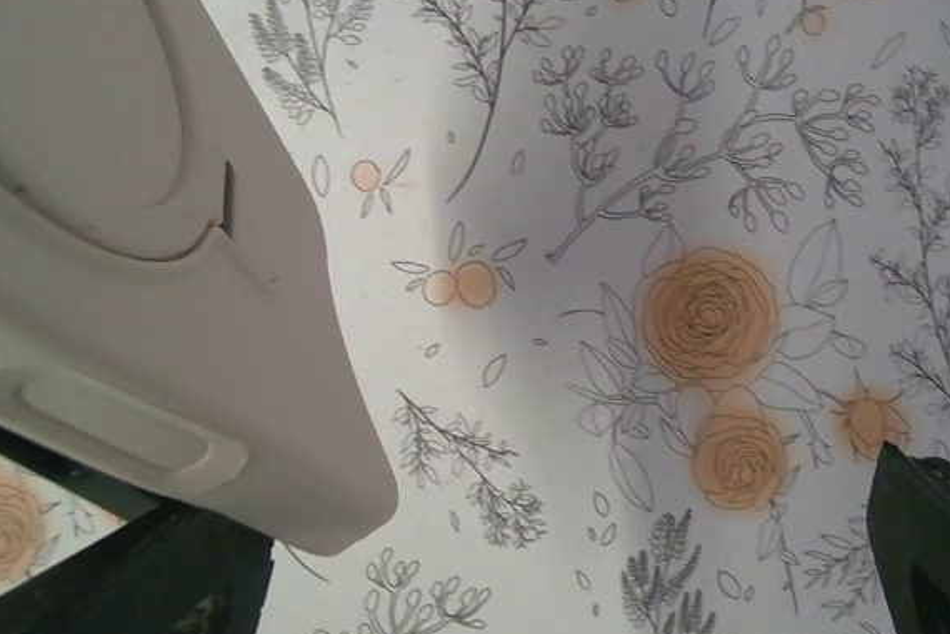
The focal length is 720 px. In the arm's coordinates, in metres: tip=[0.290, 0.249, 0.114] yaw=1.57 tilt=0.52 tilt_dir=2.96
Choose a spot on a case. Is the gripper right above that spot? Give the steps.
Case: at (114, 264)
Going straight down, the gripper lands at: (553, 402)
Gap right in the picture ≈ -0.047 m
Gap up in the picture ≈ 0.031 m
Picture right, in the arm's axes = (cos(yaw), sin(yaw)) = (cos(1.57), sin(1.57)) = (0.001, 1.000)
Picture up, in the arm's axes = (-sin(yaw), cos(yaw)) = (-1.000, 0.001)
Move = gap right * picture right + gap up * picture up = -0.047 * (0.001, 1.000) + 0.031 * (-1.000, 0.001) = (-0.031, -0.047) m
Goal = tip + move = (0.290, 0.249) + (-0.031, -0.047) = (0.259, 0.202) m
Length of the move = sqrt((-0.031)^2 + (-0.047)^2) = 0.056 m
Lined up (within 0.02 m)? 0.056 >= 0.02, so no
